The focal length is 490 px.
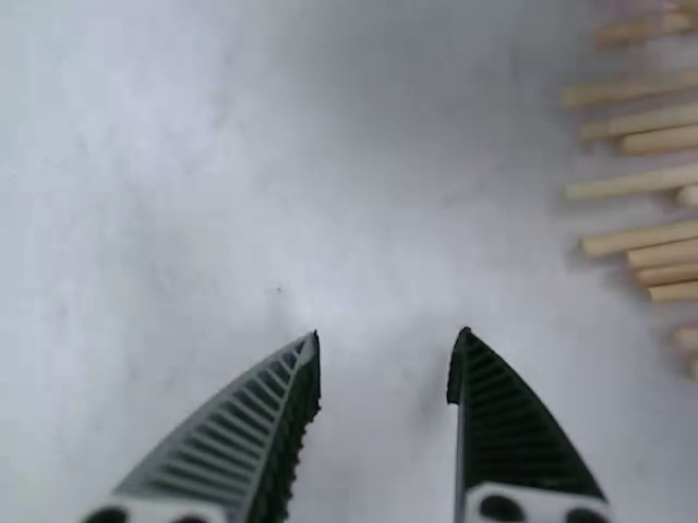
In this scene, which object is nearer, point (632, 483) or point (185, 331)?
point (632, 483)

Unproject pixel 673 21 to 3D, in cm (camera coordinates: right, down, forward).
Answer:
(8.1, -5.6, 11.8)

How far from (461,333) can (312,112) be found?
75mm

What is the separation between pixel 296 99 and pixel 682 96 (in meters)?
0.098

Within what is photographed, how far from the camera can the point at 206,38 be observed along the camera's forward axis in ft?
0.514

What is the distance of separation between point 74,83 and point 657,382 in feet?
0.636

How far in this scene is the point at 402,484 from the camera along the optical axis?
13.0 cm

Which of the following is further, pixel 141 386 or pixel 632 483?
pixel 141 386

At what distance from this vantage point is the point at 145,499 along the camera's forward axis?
3.08 inches

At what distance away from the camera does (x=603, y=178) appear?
122 mm

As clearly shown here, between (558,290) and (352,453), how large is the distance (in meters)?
0.069

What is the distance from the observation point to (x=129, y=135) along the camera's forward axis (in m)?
0.162

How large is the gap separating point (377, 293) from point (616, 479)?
7.2 centimetres

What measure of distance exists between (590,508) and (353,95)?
0.369 feet

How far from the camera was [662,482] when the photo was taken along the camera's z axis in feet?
0.376

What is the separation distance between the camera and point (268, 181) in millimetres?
147

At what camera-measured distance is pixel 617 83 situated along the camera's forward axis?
12.2 cm

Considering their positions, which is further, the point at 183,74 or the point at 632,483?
the point at 183,74

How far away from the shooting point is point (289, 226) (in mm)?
144

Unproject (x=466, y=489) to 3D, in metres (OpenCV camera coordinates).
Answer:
(0.021, 0.037, 0.079)

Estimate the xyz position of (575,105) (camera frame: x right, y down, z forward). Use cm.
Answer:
(6.0, -3.8, 12.5)
